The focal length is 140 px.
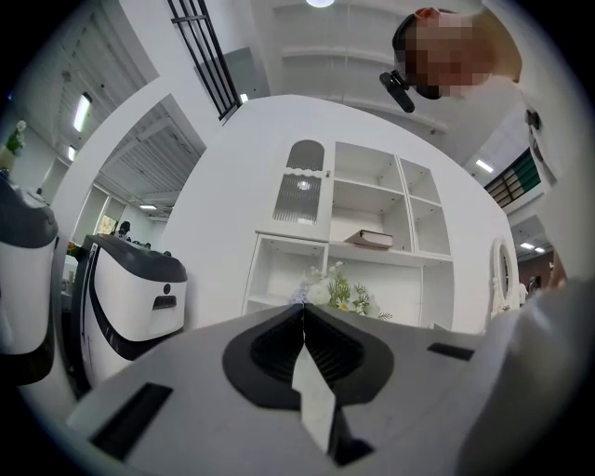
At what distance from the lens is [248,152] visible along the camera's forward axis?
114.5 centimetres

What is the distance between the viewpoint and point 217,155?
3.957ft

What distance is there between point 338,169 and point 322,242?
64.9 cm

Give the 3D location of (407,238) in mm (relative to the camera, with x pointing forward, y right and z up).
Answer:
(556, 505, -5)

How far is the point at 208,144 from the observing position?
1319mm

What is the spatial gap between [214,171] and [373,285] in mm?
1560

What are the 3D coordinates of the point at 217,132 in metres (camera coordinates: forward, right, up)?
(1.371, -1.028, 1.322)

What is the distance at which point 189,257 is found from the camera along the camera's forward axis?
0.869 metres

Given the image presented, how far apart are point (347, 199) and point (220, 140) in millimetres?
1571

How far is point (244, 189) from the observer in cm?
100.4

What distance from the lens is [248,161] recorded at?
1.106 m

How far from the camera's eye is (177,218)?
1006mm

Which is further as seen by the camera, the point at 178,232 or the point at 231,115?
the point at 231,115

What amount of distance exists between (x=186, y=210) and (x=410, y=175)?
1.772 metres

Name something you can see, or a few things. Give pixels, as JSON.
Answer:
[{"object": "flowers", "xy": [335, 293]}]

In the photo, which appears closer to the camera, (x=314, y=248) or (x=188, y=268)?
(x=314, y=248)

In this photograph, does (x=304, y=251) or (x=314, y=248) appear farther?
(x=304, y=251)

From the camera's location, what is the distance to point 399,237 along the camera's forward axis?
2.032 feet
